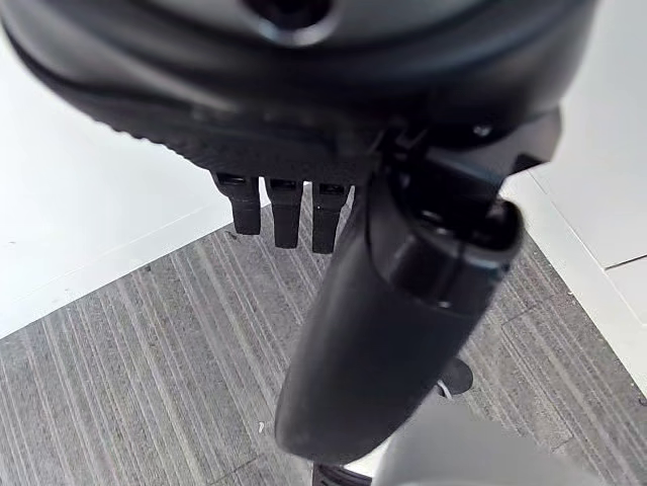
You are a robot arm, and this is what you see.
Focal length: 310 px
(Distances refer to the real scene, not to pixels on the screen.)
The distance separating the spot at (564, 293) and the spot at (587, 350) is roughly 110 mm.
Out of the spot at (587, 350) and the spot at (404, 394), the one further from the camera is the spot at (587, 350).
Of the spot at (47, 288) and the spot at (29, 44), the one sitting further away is the spot at (47, 288).
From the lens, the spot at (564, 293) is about 595 mm away.
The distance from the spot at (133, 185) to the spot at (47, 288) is 293 mm.
